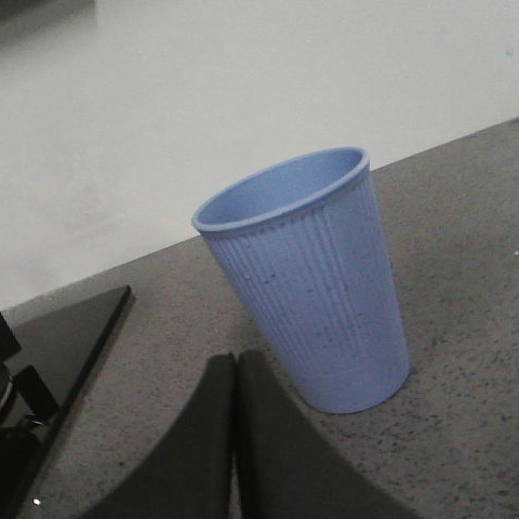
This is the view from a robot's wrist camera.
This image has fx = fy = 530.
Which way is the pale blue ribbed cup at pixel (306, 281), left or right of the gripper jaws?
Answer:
right
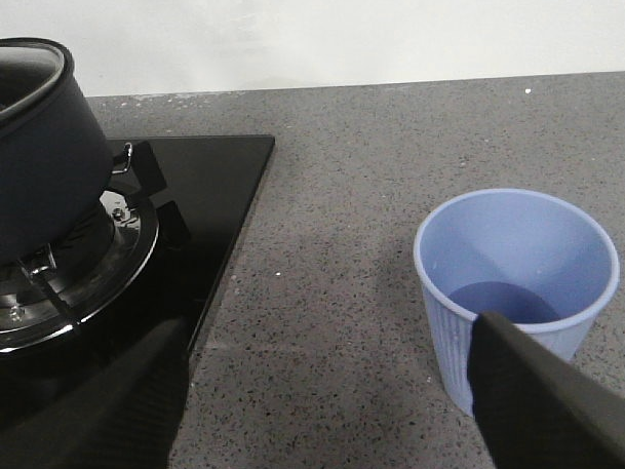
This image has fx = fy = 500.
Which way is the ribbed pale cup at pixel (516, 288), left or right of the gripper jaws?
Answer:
right
